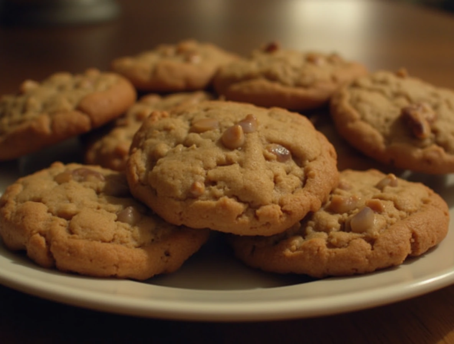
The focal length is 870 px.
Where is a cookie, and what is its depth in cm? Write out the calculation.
Location: (354, 229)
Edges: (240, 258), (445, 204)
Span in pixels = sqrt((445 - 240)^2 + (258 - 204)^2) = 212 px
Physical span ≈ 7.3 cm
Depth = focal length * physical span / span in pixels = 870 * 7.3 / 212 = 30.0 cm
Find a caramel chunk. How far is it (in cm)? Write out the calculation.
Location: (419, 119)
Edges: (411, 104), (428, 136)
Span in pixels = sqrt((428 - 411)^2 + (136 - 104)^2) = 36 px
Physical span ≈ 1.5 cm
Depth = focal length * physical span / span in pixels = 870 * 1.5 / 36 = 36.2 cm
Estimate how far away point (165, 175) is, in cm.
29.8
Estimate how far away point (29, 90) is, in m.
0.396
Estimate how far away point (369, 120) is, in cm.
35.8
